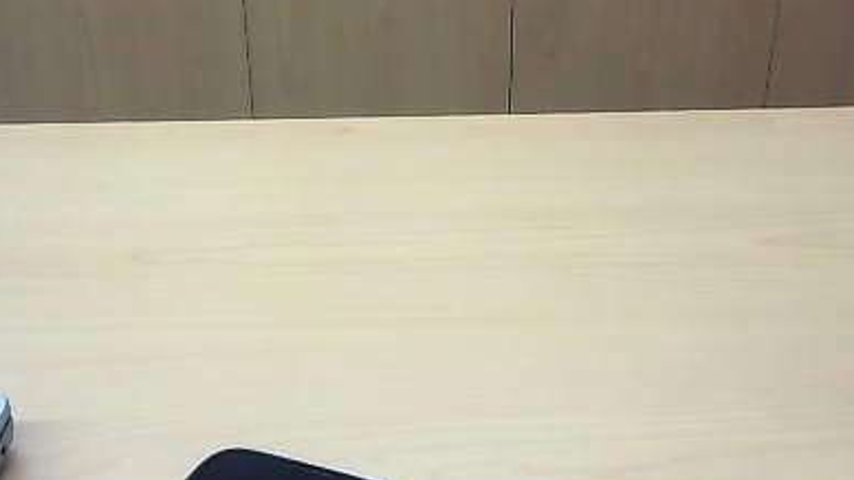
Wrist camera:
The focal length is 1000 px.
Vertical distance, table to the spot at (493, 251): 0.0 centimetres
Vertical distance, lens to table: 24.7 centimetres
